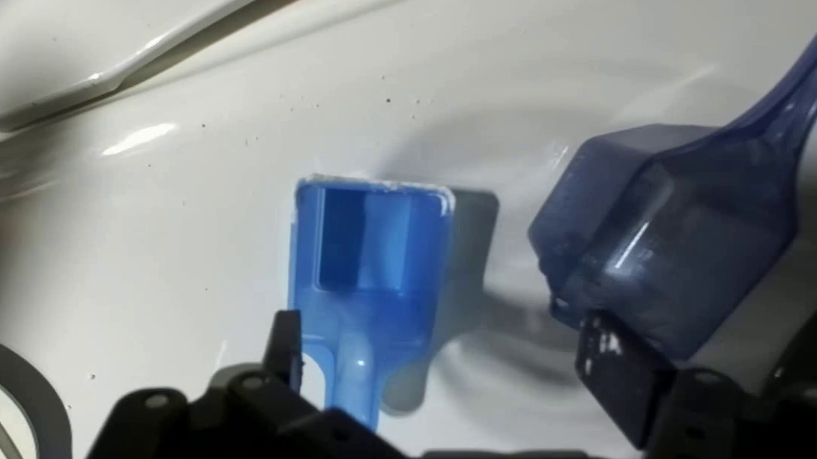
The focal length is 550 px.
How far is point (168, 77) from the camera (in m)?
0.25
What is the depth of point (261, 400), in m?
0.11
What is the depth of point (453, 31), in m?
0.23
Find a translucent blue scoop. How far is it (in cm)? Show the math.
Location: (372, 225)
Opposite edges: (290, 294), (435, 310)
Span in the image = √((435 - 290)² + (310 - 294)²) = 146 px
Physical span ≈ 6.8 cm
Distance = focal length · physical span / span in the image = 550 · 6.8 / 146 = 25.6 cm
